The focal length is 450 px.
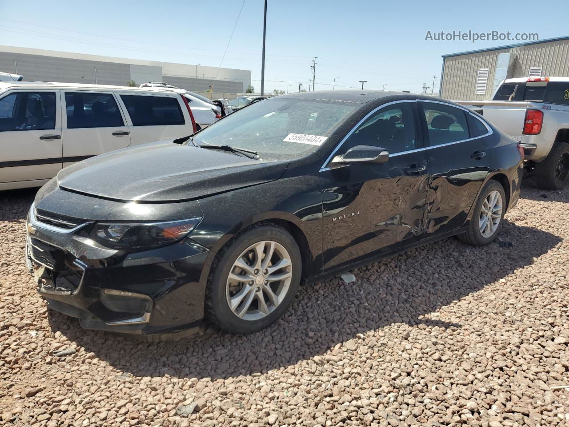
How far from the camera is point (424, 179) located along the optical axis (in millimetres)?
4008

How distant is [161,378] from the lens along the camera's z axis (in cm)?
266

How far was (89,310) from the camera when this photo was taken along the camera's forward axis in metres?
2.70

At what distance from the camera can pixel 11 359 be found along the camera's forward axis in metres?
2.77

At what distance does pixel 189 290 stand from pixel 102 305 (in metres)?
0.51

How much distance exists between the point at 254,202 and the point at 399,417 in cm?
151

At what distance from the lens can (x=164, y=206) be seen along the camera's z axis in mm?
2727

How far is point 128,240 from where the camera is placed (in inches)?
104

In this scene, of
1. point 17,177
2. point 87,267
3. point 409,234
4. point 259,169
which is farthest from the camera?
point 17,177

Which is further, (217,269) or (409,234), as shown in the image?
(409,234)

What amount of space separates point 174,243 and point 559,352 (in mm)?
2608

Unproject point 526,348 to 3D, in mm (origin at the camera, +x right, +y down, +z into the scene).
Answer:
(1624, 904, 3059)

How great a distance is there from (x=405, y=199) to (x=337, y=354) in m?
1.56

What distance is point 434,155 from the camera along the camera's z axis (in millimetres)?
4133

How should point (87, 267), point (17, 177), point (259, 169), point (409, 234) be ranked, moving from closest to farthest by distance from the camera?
point (87, 267), point (259, 169), point (409, 234), point (17, 177)

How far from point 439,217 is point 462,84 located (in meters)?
21.5

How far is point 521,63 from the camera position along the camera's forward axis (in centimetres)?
2041

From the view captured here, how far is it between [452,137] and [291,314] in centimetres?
241

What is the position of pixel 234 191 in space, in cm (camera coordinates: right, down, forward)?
(-32, -14, 296)

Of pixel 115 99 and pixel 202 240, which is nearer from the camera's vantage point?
pixel 202 240

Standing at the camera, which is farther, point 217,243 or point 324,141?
point 324,141

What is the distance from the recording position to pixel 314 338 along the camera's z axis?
3.11 meters

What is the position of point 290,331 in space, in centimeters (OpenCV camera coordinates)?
(4, 82, 318)
